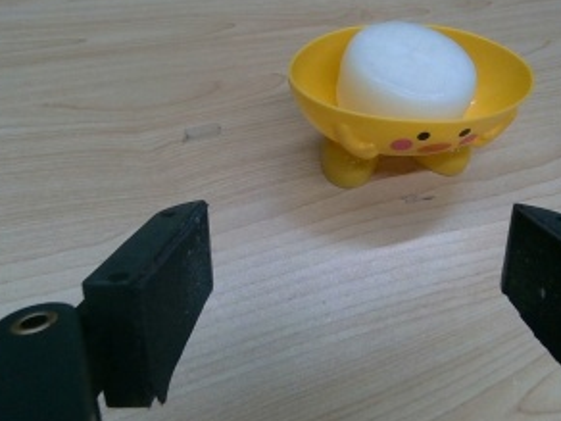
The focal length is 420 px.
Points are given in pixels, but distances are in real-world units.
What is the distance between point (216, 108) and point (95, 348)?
201 millimetres

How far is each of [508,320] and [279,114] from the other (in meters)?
0.17

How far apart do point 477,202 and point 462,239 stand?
28 millimetres

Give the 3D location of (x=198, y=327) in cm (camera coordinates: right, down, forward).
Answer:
(-3.4, 4.9, 17.8)

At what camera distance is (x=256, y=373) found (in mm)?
169

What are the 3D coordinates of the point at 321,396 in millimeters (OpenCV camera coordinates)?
(17, 74, 165)

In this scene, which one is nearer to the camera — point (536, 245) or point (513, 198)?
point (536, 245)

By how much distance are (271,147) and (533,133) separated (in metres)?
0.17

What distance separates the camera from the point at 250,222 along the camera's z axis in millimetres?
209

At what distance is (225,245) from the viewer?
201 millimetres

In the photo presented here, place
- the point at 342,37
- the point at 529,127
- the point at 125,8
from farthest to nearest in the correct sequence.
the point at 125,8 > the point at 529,127 > the point at 342,37

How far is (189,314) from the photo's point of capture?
86 millimetres

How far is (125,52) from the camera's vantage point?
0.28 metres

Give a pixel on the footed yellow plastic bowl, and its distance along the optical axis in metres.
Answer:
(365, 129), 0.181 metres

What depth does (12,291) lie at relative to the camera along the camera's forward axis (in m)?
0.18

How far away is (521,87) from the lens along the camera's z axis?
203 millimetres

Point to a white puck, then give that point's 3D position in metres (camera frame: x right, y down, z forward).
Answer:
[406, 68], at (0.057, -0.064, 0.184)

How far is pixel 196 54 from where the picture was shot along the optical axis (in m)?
0.28

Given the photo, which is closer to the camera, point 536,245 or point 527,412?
point 536,245
